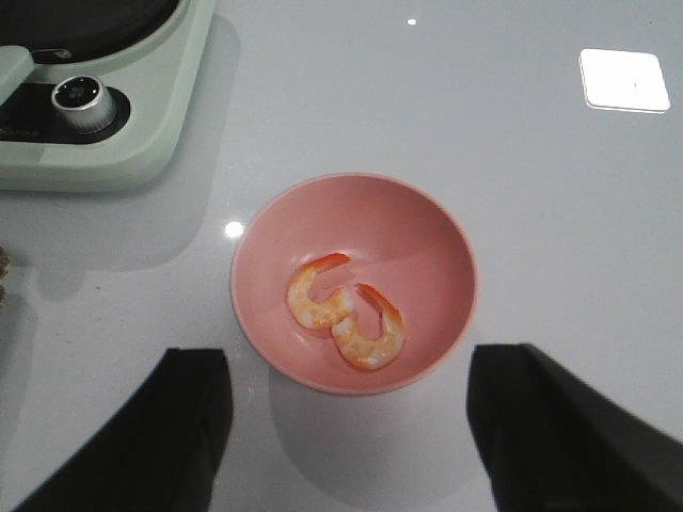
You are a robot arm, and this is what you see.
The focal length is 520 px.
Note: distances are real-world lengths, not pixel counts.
Measured point to point, the spot at pixel column 574, row 341 and the spot at pixel column 605, row 320 are 0.027 m apart.
Straight-line distance, the spot at pixel column 635, row 75 to the spot at pixel column 634, row 248: 0.174 m.
The spot at pixel column 635, row 75 appears at a camera distance of 0.446 m.
